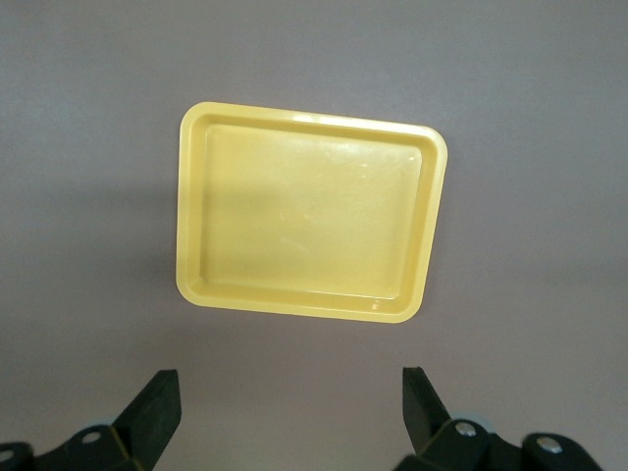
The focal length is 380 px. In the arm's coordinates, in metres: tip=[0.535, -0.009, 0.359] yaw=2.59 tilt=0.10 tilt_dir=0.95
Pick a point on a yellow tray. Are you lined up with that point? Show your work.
Yellow tray: at (308, 210)
Where the gripper would land: (307, 224)
Gap right in the picture ≈ 0.002 m
Gap up in the picture ≈ 0.020 m
Picture right, in the arm's axes = (cos(yaw), sin(yaw)) = (cos(2.59), sin(2.59)) = (-0.852, 0.524)
Picture up, in the arm's axes = (-sin(yaw), cos(yaw)) = (-0.524, -0.852)
Move = gap right * picture right + gap up * picture up = 0.002 * (-0.852, 0.524) + 0.020 * (-0.524, -0.852) = (-0.012, -0.016) m
New position = tip + move = (0.535, -0.009) + (-0.012, -0.016) = (0.523, -0.025) m
Length of the move = sqrt((-0.012)^2 + (-0.016)^2) = 0.02000 m
Lined up (within 0.02 m)? 0.02000 >= 0.02, so no
